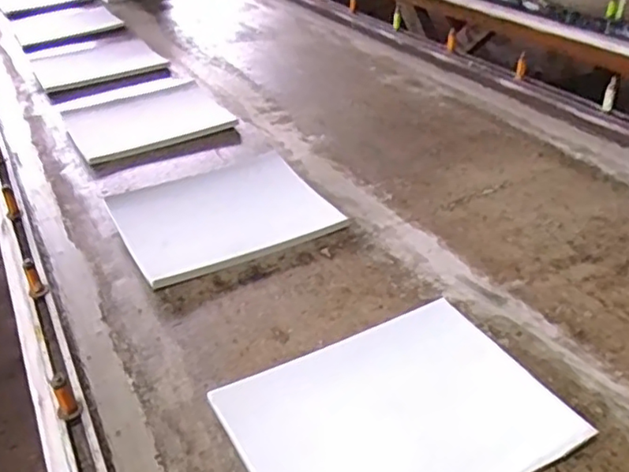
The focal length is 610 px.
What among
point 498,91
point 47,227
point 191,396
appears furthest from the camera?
point 498,91

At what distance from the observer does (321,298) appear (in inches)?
27.84

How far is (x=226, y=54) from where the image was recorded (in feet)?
4.776

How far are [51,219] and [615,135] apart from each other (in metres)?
0.884

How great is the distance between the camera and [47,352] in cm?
60.0

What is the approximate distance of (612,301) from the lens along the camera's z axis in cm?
69.0

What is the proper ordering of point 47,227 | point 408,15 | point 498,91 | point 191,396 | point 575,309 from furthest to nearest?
point 408,15 > point 498,91 > point 47,227 > point 575,309 > point 191,396

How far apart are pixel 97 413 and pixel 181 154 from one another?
541 millimetres

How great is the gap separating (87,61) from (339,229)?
3.193 ft

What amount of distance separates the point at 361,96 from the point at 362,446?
0.832 meters

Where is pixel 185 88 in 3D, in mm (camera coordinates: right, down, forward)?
(-266, -306, 1246)

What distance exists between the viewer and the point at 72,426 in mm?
525

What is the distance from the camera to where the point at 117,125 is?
1.115 meters

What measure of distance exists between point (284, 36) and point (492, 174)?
34.59 inches

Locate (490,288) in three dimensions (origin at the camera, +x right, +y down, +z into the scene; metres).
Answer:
(0.201, 0.060, 0.713)

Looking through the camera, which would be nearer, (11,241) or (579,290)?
(579,290)

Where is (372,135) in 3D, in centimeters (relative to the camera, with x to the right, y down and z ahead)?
(10.1, -17.5, 106.7)

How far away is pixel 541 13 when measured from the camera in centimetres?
159.1

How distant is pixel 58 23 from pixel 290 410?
151.9cm

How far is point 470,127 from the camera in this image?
1066 millimetres

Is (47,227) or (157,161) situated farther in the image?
(157,161)

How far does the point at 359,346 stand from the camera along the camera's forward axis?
0.619 meters

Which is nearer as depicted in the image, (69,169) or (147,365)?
(147,365)
